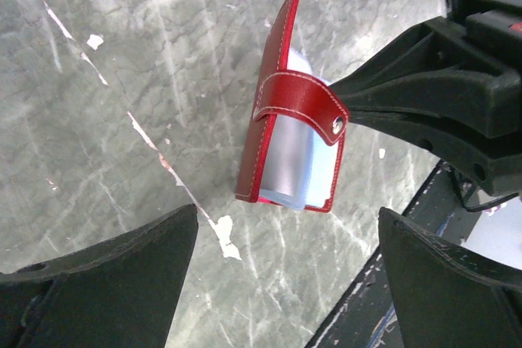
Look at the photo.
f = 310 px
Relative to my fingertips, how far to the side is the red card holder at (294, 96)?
right 0.4 cm
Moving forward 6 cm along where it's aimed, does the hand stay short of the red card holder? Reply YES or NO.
NO
